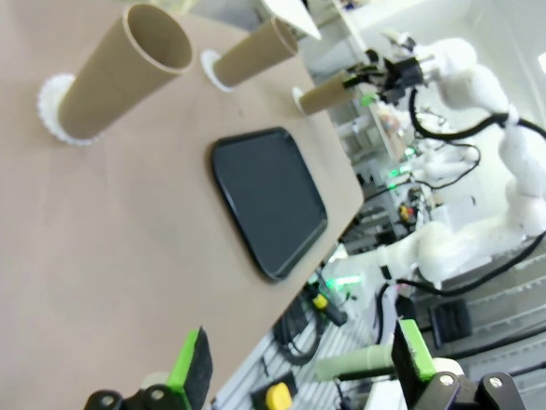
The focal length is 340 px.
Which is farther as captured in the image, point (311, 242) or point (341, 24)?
point (341, 24)

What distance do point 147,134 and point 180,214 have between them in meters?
0.121

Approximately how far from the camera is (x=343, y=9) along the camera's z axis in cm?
306.7

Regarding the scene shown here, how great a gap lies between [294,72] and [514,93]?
4.442m

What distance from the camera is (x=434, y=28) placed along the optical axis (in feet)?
12.455

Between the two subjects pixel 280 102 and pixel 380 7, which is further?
pixel 380 7

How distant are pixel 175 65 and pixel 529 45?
4528mm

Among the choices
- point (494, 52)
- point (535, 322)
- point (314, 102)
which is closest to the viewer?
point (314, 102)

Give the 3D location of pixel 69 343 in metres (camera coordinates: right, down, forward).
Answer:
(-0.193, 0.129, 0.264)

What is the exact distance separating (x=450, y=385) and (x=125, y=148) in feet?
1.378

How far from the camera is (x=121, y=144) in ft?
1.309

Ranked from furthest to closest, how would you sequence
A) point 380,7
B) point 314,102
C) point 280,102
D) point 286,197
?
point 380,7 → point 314,102 → point 280,102 → point 286,197

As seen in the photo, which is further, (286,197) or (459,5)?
(459,5)

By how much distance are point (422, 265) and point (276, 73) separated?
693 millimetres

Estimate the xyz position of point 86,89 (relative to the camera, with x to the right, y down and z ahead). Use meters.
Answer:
(-0.181, -0.114, 0.285)

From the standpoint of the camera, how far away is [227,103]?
25.17 inches

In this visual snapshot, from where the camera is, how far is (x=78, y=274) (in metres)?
0.299

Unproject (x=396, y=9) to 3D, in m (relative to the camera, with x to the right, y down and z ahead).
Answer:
(1.265, -2.009, 2.941)

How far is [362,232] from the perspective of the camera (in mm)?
3047

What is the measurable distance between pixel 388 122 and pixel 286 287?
1867mm

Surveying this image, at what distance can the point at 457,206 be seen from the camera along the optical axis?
2.491 meters

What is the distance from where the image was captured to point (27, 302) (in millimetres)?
243

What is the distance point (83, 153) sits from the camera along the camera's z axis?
1.138ft
